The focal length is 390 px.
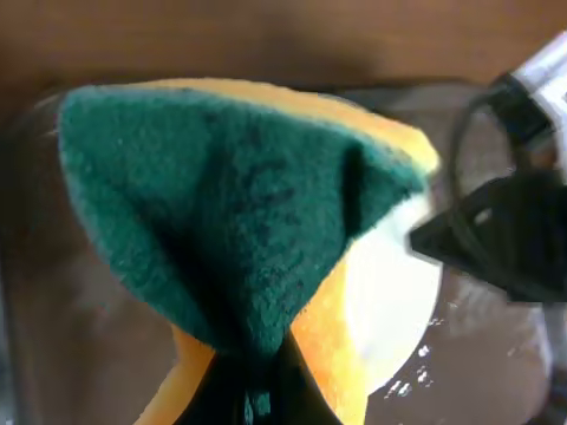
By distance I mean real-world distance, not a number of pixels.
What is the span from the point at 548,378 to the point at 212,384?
389 mm

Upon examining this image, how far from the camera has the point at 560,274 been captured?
0.193 metres

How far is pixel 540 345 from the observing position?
1.134 ft

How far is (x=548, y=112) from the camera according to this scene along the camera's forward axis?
224 millimetres

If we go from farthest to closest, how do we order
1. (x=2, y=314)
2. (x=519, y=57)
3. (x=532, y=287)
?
(x=519, y=57) > (x=532, y=287) > (x=2, y=314)

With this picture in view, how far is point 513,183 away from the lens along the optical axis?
0.717ft

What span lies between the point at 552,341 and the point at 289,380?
1.263 feet

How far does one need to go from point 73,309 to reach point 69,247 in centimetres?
3.1

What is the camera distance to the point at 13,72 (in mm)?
185

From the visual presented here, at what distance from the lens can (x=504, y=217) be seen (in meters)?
0.217

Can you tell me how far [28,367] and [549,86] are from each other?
0.310 metres

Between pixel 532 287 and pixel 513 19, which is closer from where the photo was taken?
pixel 532 287

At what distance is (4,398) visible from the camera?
0.538ft

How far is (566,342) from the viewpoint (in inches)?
14.27

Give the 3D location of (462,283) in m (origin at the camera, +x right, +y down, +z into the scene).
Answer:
(0.141, 0.057, 0.310)

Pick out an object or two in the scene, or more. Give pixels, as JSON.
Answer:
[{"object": "sponge", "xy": [236, 213]}, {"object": "plate", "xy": [391, 308]}]

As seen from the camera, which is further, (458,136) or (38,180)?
(458,136)

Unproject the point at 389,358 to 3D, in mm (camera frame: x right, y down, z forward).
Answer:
(71, 98, 261)
